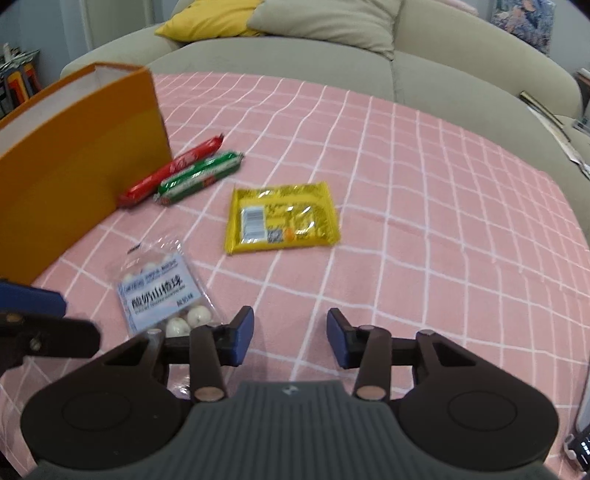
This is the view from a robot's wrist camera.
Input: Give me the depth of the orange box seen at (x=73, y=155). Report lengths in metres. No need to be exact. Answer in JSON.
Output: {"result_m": 0.16}
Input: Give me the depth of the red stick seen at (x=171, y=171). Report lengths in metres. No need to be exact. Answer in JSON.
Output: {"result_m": 0.23}
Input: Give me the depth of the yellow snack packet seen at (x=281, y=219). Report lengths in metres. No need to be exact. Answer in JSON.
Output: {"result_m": 0.21}
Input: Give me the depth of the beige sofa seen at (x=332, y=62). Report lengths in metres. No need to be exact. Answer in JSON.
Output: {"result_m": 0.50}
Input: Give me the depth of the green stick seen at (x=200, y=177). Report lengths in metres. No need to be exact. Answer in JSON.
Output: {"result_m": 0.23}
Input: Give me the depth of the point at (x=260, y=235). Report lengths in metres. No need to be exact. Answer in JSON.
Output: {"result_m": 0.20}
